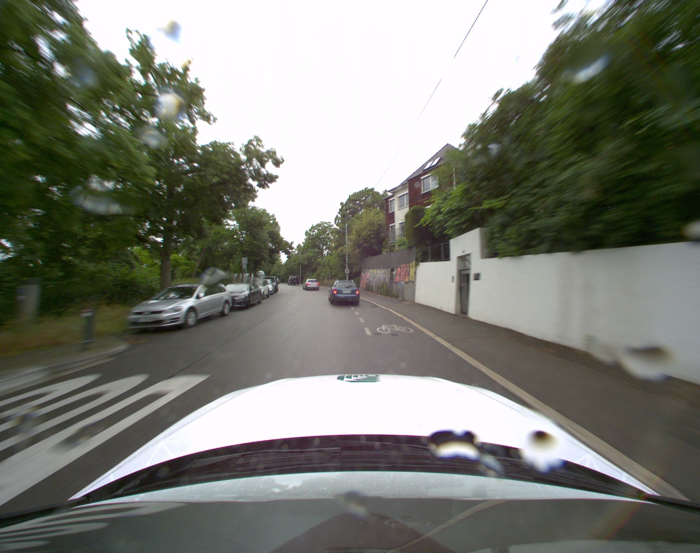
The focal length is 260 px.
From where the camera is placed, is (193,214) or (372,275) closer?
(193,214)

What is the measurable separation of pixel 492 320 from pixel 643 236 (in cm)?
404

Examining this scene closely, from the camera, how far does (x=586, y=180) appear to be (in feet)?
13.5

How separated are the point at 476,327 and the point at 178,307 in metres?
9.22

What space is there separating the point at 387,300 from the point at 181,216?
11898mm

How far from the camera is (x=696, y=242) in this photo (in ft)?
11.4

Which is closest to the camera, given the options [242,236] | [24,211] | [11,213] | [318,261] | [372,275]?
[11,213]

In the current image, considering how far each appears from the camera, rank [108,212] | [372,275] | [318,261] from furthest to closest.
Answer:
[318,261]
[372,275]
[108,212]

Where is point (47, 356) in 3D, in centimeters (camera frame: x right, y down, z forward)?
(-614, 160, 524)

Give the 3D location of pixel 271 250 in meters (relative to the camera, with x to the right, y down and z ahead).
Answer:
(-11.00, -3.13, 34.59)

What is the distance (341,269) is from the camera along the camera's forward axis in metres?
38.0

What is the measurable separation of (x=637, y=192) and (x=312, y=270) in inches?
2469

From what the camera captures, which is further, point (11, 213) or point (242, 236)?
point (242, 236)

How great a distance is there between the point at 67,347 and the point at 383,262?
1933 cm

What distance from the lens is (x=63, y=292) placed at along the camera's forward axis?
1117 centimetres

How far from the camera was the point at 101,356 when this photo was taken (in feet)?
17.1

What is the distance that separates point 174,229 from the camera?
11740 mm

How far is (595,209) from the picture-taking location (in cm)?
483

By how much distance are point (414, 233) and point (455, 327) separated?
8901 millimetres

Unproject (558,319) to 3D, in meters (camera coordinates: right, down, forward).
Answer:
(4.35, 0.94, 5.58)

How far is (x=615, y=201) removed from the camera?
14.3 ft

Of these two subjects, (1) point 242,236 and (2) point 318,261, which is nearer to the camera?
(1) point 242,236

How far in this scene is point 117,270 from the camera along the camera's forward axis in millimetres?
16132
